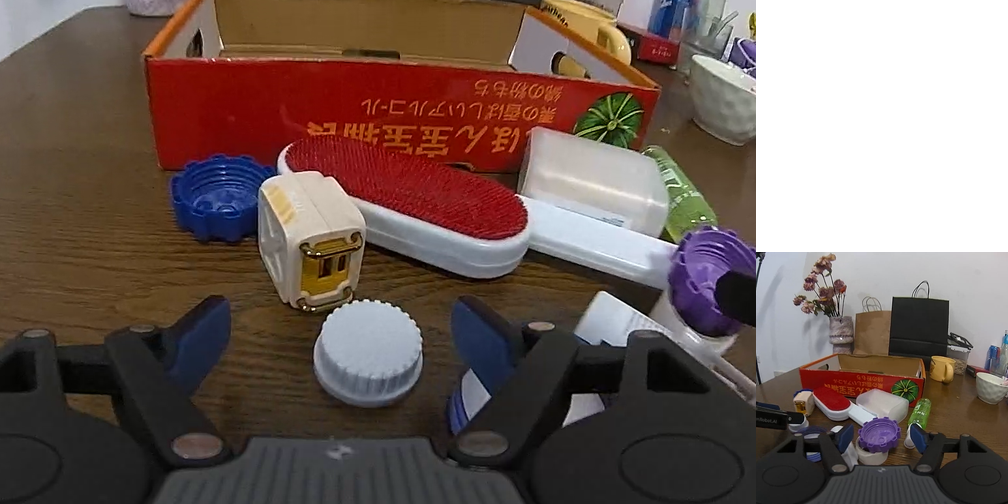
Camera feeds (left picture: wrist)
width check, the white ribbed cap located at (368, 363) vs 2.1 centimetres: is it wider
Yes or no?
Yes.
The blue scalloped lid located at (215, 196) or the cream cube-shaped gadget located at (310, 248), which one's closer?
The cream cube-shaped gadget.
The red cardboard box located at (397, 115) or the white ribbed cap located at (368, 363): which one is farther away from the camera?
The red cardboard box.
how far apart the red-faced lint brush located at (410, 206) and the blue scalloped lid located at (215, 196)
9.0 centimetres.
